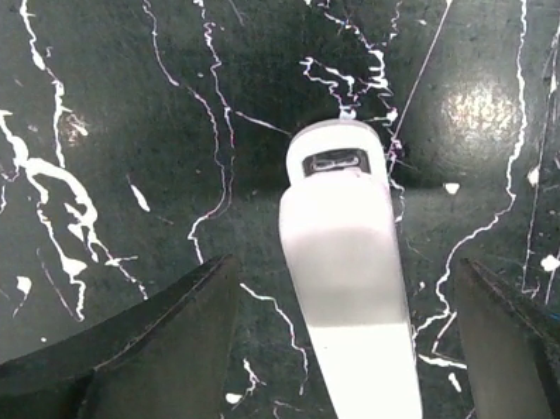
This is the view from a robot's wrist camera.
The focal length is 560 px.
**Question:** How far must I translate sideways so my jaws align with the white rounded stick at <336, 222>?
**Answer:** left by 0.002 meters

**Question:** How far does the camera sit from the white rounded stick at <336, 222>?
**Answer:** 0.130 meters

